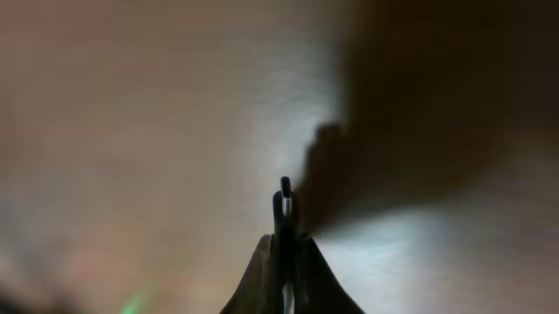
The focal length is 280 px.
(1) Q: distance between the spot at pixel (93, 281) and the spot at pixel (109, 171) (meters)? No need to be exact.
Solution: I'd say 0.16 m.
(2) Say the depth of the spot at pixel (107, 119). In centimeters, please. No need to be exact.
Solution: It's roughly 12 cm from the lens.
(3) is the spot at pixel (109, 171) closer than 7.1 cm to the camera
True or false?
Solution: false
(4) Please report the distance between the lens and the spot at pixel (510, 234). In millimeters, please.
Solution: Approximately 74 mm.
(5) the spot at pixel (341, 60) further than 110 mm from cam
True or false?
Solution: false
